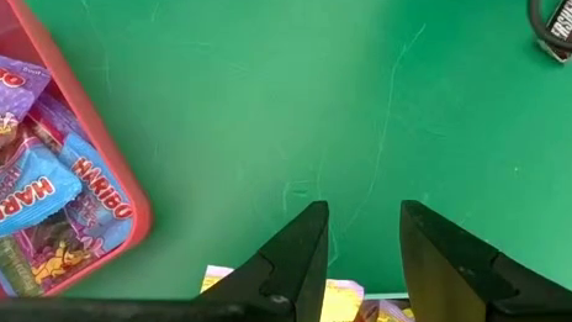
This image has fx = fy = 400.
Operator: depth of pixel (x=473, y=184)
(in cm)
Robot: 27.6 centimeters
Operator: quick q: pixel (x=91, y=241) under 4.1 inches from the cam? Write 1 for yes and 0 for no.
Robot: 0
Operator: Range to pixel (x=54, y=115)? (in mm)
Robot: 259 millimeters
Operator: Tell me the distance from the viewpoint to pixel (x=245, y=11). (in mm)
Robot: 286 millimeters
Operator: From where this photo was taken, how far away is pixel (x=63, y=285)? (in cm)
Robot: 21.2 centimeters
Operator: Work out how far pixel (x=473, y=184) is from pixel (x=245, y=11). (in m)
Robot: 0.205 meters
